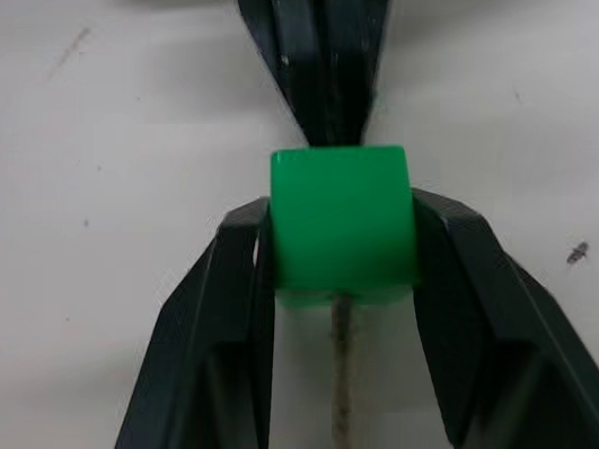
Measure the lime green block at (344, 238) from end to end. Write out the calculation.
Real size ≈ 2.7 cm
Opposite edges: (341, 148), (346, 292)
Size in the image = √((346 − 341)² + (292 − 148)²) = 144 px
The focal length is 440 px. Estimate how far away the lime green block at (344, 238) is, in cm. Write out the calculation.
Distance = focal length × real size ÷ size in the image = 440 × 2.7 ÷ 144 = 8.2 cm
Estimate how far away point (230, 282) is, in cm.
6.6
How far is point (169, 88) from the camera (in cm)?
12.6
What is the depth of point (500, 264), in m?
0.066
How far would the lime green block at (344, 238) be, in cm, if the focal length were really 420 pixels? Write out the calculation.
Distance = focal length × real size ÷ size in the image = 420 × 2.7 ÷ 144 = 7.9 cm
